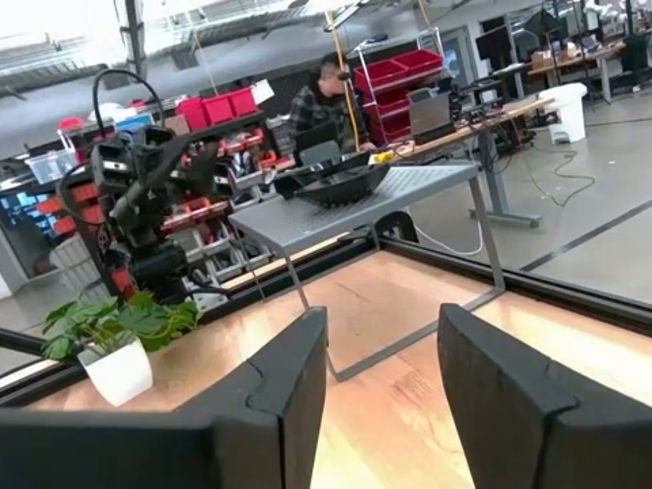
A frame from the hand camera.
Query: In three-dimensional space, how far apart are point (x=68, y=48) and point (x=520, y=444)?
Result: 512.8 centimetres
Query: What distance separates point (x=300, y=417) from the camera?
Result: 7.1 centimetres
Query: What distance is point (x=640, y=330) from the camera at?
Result: 36.7 centimetres
Query: Camera distance of point (x=385, y=398)?
Result: 40.0 centimetres
Query: I wonder if point (x=0, y=269) is further away from the camera than point (x=439, y=237). Answer yes or no.
Result: yes
Query: Let me know the depth of point (x=520, y=444).
Result: 6.5 centimetres
